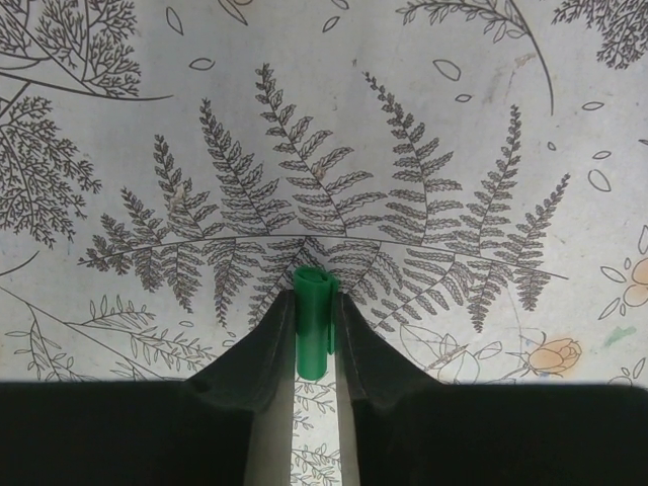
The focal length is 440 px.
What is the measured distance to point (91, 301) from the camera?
15.2 centimetres

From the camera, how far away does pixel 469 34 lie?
0.377ft

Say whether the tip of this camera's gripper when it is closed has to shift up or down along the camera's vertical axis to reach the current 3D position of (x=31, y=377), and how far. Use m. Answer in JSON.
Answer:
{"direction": "down", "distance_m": 0.032}

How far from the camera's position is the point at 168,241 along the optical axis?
5.58 inches

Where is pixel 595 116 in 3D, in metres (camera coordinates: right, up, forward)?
(0.078, 0.036, 0.124)

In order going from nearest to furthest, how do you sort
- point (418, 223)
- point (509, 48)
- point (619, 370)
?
point (509, 48) < point (418, 223) < point (619, 370)

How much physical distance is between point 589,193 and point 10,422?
14.9 cm

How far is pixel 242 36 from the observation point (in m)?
0.12

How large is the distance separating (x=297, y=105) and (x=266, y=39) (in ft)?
0.06

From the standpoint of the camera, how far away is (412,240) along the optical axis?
141 mm

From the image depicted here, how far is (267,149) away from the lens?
12.8cm

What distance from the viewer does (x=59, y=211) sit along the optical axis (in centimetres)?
13.7

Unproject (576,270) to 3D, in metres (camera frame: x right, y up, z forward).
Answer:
(0.085, -0.009, 0.145)

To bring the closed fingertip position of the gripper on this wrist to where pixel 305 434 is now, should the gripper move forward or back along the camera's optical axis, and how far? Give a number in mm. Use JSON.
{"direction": "forward", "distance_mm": 30}

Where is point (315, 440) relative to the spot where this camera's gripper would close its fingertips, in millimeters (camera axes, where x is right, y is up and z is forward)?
(-1, -63, 32)

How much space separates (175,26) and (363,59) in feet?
0.17

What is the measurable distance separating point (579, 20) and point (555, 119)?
25mm

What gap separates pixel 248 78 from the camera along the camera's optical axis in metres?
0.12

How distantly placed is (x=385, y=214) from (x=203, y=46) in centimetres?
7.1

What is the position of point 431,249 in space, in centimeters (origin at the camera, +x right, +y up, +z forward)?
(3.5, -0.2, 14.2)

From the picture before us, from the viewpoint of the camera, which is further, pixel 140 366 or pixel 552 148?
pixel 140 366

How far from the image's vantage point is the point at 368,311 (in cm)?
15.3

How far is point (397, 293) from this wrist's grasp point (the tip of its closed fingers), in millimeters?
28

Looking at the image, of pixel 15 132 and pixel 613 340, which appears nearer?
pixel 15 132

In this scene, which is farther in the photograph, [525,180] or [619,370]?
[619,370]

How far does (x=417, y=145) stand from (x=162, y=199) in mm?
80

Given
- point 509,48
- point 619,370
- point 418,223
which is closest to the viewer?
point 509,48
